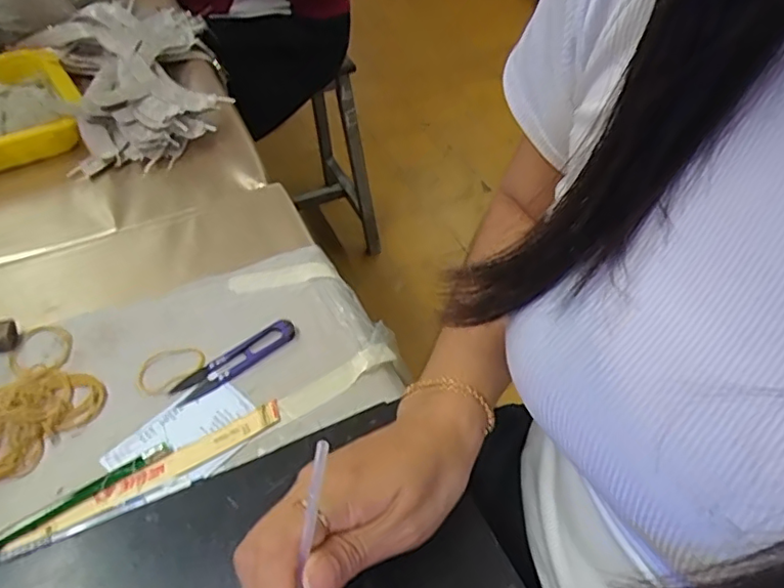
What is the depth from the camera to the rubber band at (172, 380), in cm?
45.7
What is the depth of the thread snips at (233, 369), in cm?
46.0
